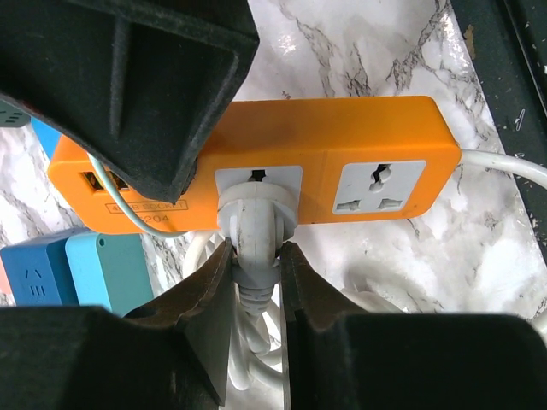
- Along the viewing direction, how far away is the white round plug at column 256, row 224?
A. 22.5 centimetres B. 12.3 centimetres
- B.
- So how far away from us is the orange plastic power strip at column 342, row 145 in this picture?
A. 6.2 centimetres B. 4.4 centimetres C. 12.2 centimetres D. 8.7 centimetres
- C.
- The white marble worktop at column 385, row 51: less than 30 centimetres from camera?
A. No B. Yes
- B.
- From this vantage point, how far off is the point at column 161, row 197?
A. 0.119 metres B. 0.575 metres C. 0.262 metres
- A.
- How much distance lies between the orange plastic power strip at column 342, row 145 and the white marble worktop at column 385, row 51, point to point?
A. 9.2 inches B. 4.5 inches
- B.
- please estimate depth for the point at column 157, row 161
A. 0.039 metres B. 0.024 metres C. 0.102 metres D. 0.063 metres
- C.
